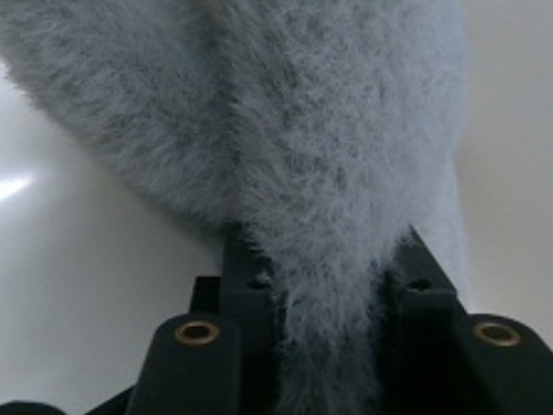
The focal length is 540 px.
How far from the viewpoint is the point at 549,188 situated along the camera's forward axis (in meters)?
0.24

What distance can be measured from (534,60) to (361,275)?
0.699 feet

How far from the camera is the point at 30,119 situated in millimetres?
170

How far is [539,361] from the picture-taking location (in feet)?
0.22

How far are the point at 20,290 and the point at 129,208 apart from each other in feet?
0.13

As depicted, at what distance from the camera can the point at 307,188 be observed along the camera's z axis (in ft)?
0.28

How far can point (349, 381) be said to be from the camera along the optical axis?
0.08 m

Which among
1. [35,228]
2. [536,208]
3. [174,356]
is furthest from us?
[536,208]

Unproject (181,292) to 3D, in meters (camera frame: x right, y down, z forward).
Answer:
(-0.031, 0.028, 0.173)

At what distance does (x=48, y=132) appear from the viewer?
0.17 metres

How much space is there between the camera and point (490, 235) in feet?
0.73

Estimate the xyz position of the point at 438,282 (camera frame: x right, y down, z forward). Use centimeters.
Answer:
(2.5, 1.2, 8.2)

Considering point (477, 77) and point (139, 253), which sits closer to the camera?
point (139, 253)

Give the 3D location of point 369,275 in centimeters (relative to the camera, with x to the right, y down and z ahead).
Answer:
(1.5, 1.1, 8.6)

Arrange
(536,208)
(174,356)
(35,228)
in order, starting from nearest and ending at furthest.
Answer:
(174,356)
(35,228)
(536,208)

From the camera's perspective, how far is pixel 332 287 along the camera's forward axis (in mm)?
84

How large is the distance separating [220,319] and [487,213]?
0.18 m

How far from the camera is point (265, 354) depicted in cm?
8.3

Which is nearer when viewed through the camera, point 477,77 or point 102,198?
point 102,198

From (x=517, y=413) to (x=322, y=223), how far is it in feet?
0.13
